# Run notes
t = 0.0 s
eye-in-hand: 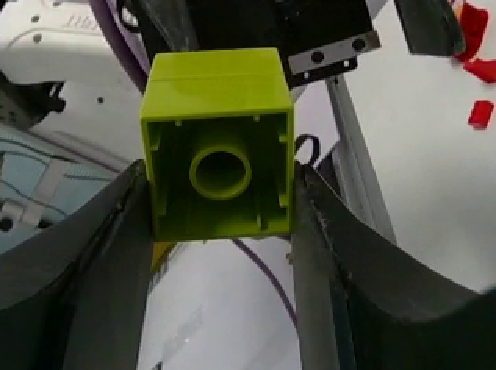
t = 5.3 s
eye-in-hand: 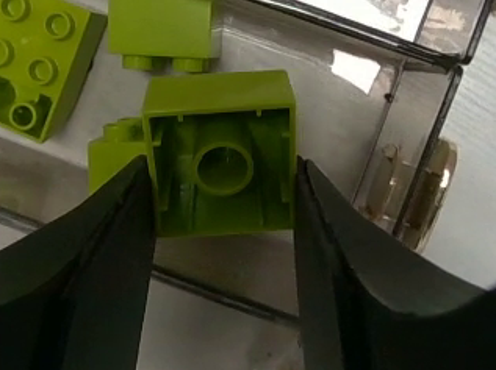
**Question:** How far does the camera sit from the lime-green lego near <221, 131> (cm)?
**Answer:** Around 13.6 centimetres.

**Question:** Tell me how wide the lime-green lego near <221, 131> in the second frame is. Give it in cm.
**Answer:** Around 3.2 centimetres.

